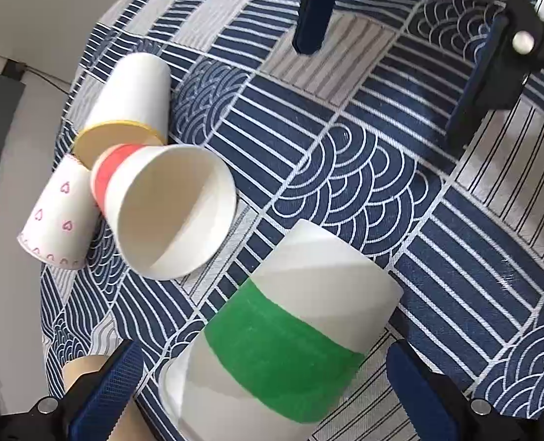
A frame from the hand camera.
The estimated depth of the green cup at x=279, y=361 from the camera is 9.0 cm.
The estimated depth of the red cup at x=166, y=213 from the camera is 16.7 cm.
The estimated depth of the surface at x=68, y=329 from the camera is 25.6 cm.
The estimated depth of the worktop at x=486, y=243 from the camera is 11.7 cm.
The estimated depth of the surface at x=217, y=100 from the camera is 21.2 cm.
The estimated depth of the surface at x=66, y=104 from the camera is 35.5 cm.
